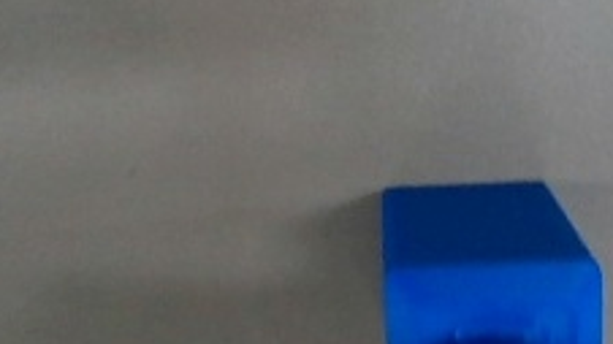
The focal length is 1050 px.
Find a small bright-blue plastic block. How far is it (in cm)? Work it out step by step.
Location: (489, 269)
Edges: (385, 326), (600, 318)
Size in pixels = sqrt((600 - 385)**2 + (326 - 318)**2) = 215 px
Real size ~ 4.5 cm
Distance from the camera = focal length * real size / size in pixels = 1050 * 4.5 / 215 = 22.0 cm
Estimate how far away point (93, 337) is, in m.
0.29
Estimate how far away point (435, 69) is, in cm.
27.7
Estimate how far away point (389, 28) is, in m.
0.28
